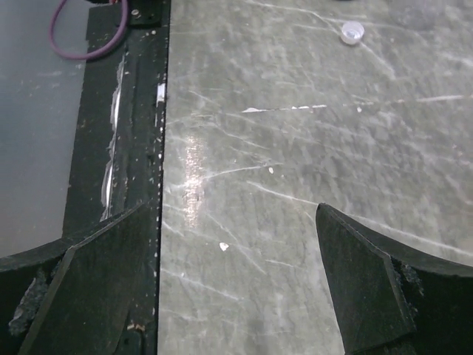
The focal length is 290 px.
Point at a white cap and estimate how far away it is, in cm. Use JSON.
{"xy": [352, 29], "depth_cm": 41.5}
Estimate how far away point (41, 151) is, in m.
0.377
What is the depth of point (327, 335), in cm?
29.5
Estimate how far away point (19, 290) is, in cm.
6.5
